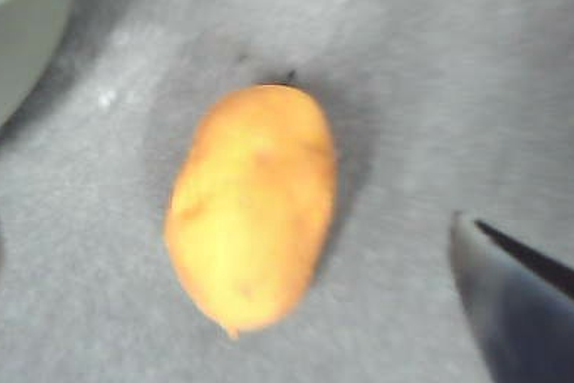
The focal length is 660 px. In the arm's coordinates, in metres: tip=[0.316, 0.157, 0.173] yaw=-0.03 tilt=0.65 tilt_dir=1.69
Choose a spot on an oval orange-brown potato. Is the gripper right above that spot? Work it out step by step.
Oval orange-brown potato: pixel (250, 213)
Spot straight below the gripper: (256, 253)
Error right in the image ≈ -0.002 m
Error up in the image ≈ 0.014 m
Image right, in the arm's axes = (cos(yaw), sin(yaw)) = (cos(-0.03), sin(-0.03)) = (1.000, -0.030)
Image up, in the arm's axes = (-sin(yaw), cos(yaw)) = (0.030, 1.000)
Move = error right × image right + error up × image up = -0.002 × (1.000, -0.030) + 0.014 × (0.030, 1.000) = (-0.002, 0.014) m
Goal = tip + move = (0.316, 0.157) + (-0.002, 0.014) = (0.314, 0.171) m
Length of the move = √((-0.002)² + 0.014²) = 0.014 m
Lined up (within 0.02 m)? 0.014 < 0.02, so yes
